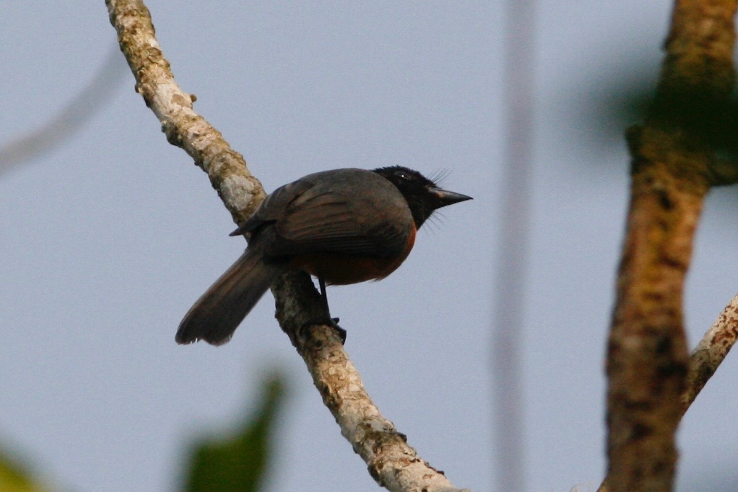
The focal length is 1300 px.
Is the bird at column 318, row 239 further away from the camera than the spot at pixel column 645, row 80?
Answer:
Yes.
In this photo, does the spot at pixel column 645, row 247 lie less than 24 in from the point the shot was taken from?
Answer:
Yes.
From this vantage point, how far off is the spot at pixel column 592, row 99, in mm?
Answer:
Relative to the camera, the spot at pixel column 592, row 99 sits at a depth of 273 mm.
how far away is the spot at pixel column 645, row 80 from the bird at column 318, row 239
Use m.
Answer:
Measured in 3D, the distance from the bird at column 318, row 239 to the spot at pixel column 645, row 80 is 0.349 m.
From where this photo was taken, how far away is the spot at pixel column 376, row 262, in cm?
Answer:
Along the camera's viewing axis, the spot at pixel column 376, row 262 is 66.2 cm out.
